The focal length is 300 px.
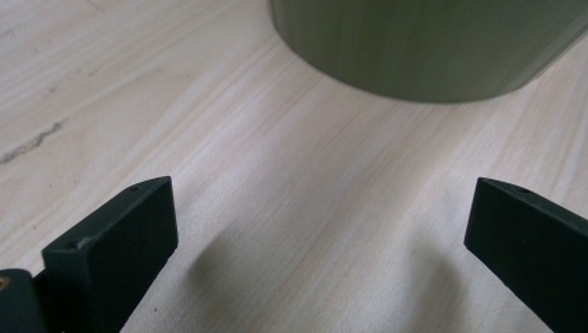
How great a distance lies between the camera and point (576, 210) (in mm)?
111

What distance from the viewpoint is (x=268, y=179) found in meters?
0.12

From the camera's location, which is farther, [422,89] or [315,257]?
[422,89]

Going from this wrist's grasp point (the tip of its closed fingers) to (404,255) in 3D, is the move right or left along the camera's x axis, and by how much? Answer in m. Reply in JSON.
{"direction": "right", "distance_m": 0.029}

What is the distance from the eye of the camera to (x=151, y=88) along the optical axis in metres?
0.14

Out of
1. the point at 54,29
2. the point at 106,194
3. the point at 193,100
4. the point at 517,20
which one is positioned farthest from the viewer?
the point at 54,29

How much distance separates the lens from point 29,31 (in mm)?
165

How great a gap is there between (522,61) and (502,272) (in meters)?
0.09

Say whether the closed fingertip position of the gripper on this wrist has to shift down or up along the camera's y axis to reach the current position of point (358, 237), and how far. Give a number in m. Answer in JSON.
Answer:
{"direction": "down", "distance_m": 0.018}

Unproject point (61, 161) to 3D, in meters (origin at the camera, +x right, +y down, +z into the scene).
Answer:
(-0.097, -0.002, 0.124)

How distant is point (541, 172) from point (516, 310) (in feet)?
0.18

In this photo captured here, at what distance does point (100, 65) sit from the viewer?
15.1cm

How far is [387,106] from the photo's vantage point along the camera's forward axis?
0.446 ft

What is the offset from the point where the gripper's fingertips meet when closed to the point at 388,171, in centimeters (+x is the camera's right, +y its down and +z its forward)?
(2.8, -0.6, 0.7)

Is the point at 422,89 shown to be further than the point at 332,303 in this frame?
Yes

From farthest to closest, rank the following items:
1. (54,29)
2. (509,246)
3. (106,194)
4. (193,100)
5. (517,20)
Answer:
(54,29)
(193,100)
(106,194)
(517,20)
(509,246)

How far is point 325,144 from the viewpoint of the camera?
12.6 cm

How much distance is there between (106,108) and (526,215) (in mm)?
161

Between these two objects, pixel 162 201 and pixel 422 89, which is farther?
pixel 422 89

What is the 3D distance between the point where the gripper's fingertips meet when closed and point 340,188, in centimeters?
0.9

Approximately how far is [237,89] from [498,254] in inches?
4.65

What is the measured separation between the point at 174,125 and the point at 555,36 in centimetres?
15.0

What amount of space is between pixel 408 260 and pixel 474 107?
0.08 metres

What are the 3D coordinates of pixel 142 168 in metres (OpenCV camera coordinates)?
(-0.062, 0.001, 0.122)

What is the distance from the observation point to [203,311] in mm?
97

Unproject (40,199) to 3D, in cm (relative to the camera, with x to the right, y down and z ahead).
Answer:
(-9.9, 1.3, 11.6)

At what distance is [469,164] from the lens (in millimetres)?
121
